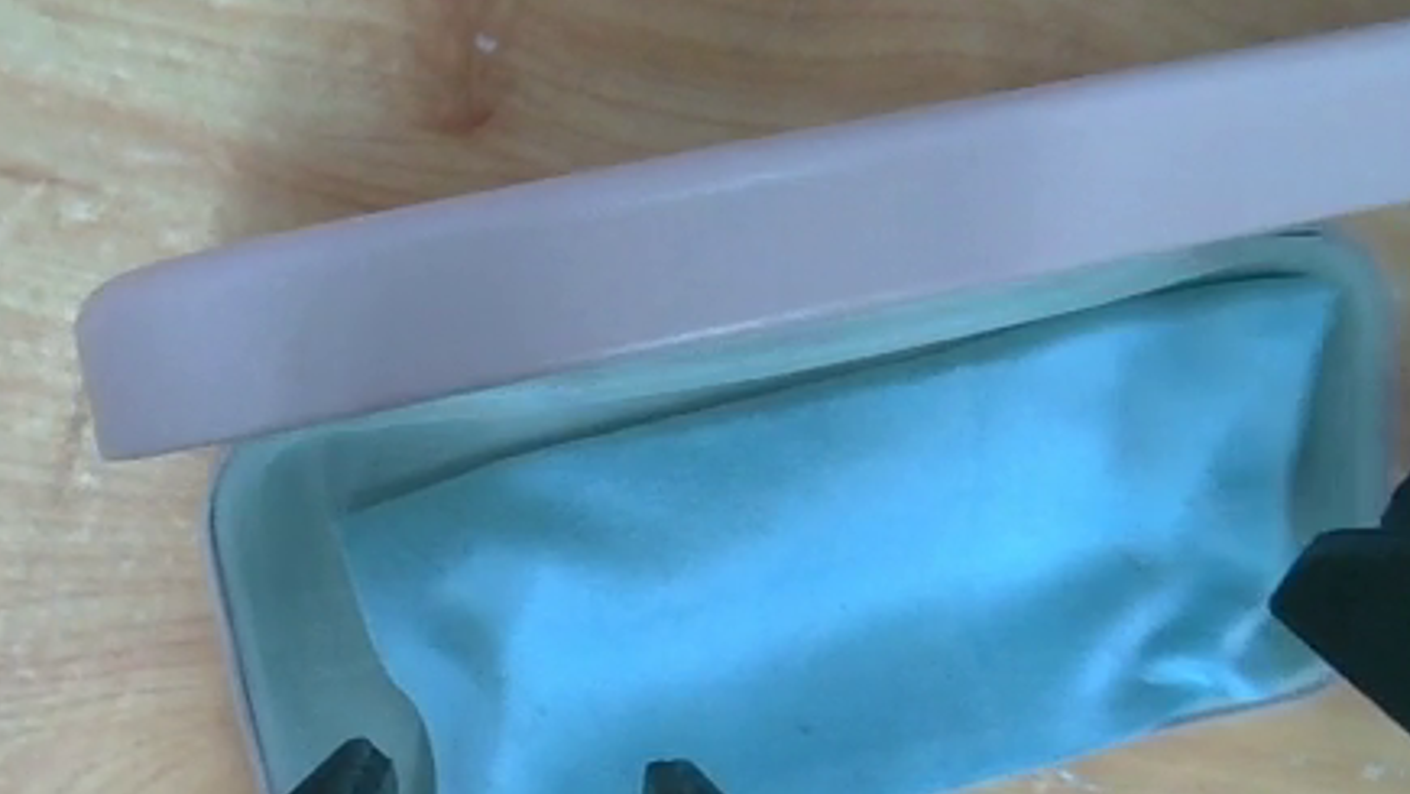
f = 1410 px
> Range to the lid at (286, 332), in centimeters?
It's roughly 10 cm from the lens.
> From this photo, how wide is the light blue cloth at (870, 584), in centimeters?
It measures about 6 cm.
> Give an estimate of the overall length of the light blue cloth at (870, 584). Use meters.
Looks like 0.13 m.
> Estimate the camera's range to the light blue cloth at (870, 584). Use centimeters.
20 cm from the camera.
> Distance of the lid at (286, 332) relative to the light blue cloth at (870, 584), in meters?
About 0.11 m.
